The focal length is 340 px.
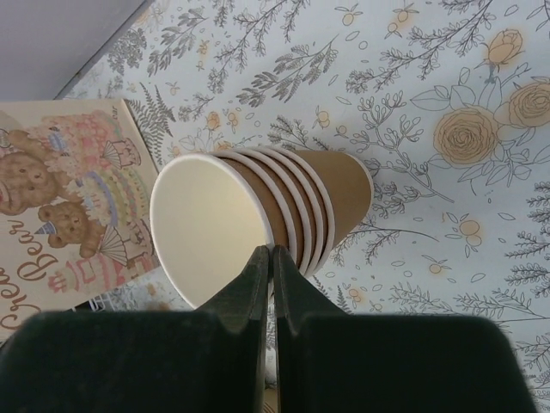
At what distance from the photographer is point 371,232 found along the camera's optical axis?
0.287 meters

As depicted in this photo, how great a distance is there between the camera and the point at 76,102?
375 mm

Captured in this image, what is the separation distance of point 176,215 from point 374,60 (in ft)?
0.594

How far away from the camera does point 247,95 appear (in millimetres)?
320

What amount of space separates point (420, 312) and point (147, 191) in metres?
0.321

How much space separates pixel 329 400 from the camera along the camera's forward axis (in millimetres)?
29

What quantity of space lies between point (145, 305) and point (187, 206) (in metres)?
0.411

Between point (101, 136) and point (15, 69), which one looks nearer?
point (101, 136)

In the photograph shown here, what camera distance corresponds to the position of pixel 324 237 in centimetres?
18.7

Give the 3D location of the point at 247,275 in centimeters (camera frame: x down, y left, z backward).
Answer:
(2.1, 0.9, -10.7)

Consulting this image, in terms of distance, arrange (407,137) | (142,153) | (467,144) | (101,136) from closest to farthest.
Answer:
(467,144), (407,137), (101,136), (142,153)

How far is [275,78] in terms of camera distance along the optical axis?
0.298 meters

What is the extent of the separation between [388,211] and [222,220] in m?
0.141

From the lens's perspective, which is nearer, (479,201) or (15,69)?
(479,201)

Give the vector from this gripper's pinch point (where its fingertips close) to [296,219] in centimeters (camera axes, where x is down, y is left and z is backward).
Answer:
(-1.5, -1.2, -1.4)

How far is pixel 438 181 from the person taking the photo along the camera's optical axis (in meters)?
0.247

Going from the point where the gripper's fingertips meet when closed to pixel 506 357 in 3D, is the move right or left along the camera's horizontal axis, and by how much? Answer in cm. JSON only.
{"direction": "right", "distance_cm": 2.3}

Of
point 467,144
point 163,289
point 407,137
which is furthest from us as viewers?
point 163,289

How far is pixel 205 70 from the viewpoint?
13.40 inches

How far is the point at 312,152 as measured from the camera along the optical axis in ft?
0.774

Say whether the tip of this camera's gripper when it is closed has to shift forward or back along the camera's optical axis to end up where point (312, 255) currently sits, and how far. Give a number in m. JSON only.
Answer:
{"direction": "forward", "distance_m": 0.031}

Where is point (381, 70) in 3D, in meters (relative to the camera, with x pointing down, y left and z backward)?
(-0.103, -0.079, -0.247)

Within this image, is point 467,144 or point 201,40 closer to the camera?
point 467,144

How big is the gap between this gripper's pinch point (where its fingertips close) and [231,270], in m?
0.063

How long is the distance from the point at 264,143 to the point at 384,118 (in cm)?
11.6

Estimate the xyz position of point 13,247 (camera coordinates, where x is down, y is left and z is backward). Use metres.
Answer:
(0.032, 0.229, -0.292)

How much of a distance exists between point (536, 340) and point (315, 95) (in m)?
0.247
